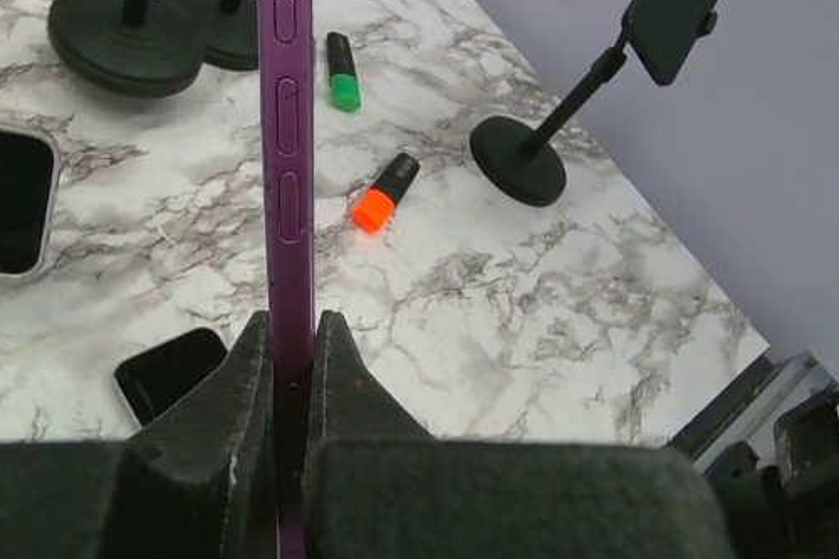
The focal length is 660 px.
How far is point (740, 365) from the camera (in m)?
0.66
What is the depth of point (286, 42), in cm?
9.5
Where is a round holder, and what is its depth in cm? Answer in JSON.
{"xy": [150, 59], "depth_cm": 47.3}
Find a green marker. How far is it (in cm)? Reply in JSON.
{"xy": [339, 57], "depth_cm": 63.9}
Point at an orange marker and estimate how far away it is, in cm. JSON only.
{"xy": [373, 210], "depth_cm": 53.0}
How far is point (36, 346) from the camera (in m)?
0.37
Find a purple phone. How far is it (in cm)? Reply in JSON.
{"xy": [284, 281], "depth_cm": 10.7}
